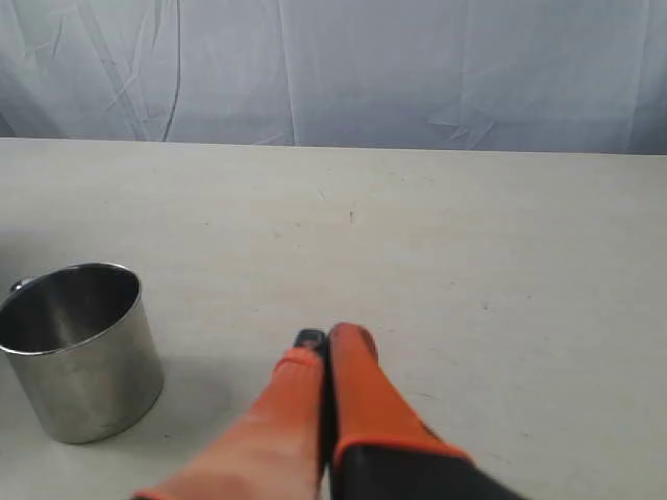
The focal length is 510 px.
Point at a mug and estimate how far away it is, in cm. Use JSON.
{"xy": [78, 349], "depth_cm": 27.8}
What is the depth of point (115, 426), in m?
0.320
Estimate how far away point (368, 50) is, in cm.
68.7
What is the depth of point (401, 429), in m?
0.075
